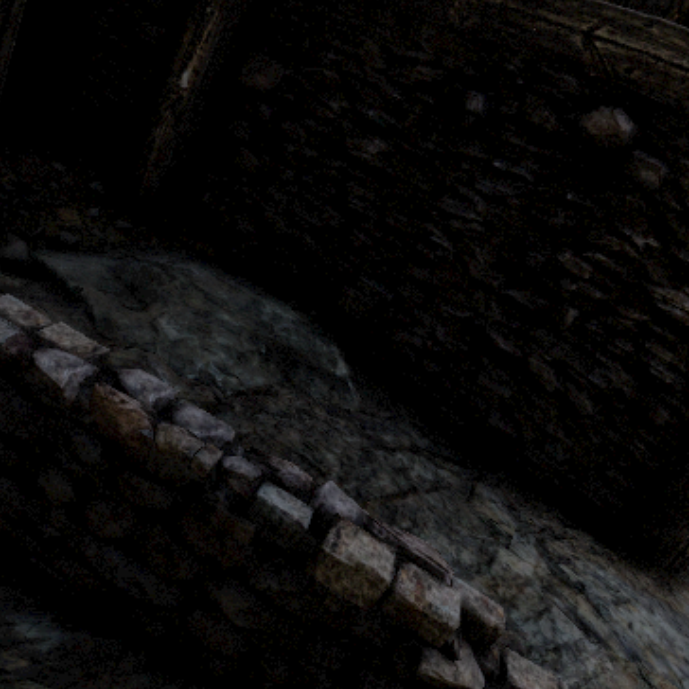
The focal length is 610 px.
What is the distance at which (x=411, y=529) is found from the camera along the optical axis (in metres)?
3.36

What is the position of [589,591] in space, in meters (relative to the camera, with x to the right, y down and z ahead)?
(1.38, 1.43, 3.72)

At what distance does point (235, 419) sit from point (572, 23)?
3.40 m

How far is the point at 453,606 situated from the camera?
1767mm

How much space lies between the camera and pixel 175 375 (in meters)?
3.43

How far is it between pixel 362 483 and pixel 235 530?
70.5 inches

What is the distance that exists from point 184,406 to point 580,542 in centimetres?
324

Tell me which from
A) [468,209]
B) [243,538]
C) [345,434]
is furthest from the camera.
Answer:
[468,209]

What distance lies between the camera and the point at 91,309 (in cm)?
369

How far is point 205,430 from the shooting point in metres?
1.87

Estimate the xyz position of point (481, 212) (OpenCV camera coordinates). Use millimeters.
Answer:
(968, -964, 4666)

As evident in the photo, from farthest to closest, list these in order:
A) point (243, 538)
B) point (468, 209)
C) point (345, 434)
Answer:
point (468, 209), point (345, 434), point (243, 538)

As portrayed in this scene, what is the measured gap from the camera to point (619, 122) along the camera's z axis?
418cm

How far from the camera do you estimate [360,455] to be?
3.82m

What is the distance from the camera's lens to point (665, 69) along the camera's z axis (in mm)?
4101

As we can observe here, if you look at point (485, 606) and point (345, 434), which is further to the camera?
point (345, 434)

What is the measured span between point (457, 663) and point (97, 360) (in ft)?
4.74

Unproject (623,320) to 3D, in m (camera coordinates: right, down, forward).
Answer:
(1.83, -0.15, 4.38)

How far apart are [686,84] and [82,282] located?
402 cm

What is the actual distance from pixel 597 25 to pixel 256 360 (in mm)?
3111

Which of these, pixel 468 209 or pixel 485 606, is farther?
pixel 468 209

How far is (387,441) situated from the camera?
4160 millimetres
